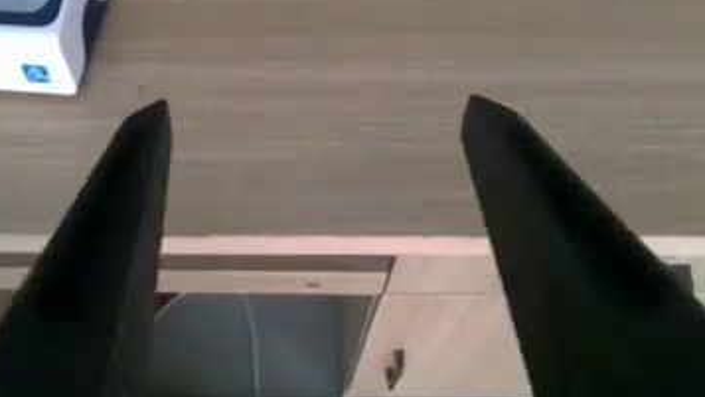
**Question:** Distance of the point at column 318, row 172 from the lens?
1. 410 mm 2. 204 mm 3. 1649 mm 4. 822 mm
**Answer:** 1

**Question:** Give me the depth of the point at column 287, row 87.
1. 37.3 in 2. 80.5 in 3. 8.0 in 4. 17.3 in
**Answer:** 4

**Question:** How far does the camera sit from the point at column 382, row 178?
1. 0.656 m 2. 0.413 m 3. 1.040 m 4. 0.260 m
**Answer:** 2

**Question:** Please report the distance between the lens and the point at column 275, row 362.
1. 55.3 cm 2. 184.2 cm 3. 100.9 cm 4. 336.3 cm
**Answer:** 3

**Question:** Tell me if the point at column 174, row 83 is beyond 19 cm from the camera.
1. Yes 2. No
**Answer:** 1

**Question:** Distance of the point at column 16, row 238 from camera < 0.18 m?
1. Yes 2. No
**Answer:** 2

